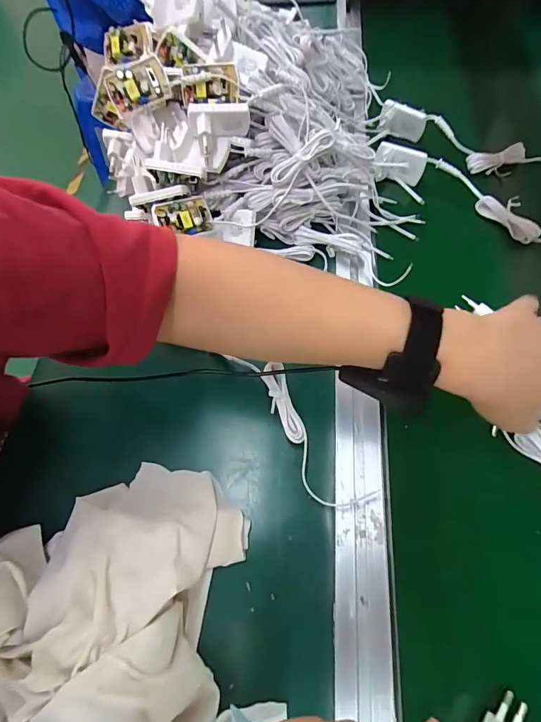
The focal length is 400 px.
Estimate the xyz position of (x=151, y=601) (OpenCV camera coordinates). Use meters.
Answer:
(-0.078, 0.156, 0.272)

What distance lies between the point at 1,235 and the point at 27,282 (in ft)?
0.086

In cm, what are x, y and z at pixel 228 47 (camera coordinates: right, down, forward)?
(-4.2, -31.5, 38.2)

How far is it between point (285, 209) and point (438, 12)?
67.6 cm

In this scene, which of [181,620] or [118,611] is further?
[181,620]

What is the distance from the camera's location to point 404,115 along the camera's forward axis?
1.667ft

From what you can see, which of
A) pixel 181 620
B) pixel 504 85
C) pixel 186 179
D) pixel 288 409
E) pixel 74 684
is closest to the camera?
pixel 74 684

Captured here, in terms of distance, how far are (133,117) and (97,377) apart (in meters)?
0.280

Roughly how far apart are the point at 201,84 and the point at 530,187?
420 mm

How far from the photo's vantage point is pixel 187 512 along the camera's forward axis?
31.7cm

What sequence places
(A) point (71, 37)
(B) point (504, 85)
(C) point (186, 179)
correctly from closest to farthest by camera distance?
(C) point (186, 179) → (B) point (504, 85) → (A) point (71, 37)

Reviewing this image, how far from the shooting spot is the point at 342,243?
1.425ft

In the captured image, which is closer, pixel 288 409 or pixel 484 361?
pixel 484 361

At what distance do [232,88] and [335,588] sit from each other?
0.461 metres

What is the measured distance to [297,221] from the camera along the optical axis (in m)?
0.437

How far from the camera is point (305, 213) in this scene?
436 mm

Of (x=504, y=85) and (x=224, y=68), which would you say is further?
(x=504, y=85)

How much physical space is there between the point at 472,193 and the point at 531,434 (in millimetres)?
289

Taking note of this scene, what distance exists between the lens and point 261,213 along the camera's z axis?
0.426m

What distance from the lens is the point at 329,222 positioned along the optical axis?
455 millimetres

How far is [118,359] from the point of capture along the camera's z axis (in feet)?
0.898

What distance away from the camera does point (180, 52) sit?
1.300 ft

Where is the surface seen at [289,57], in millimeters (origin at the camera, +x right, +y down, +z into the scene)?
(22, -358, 450)
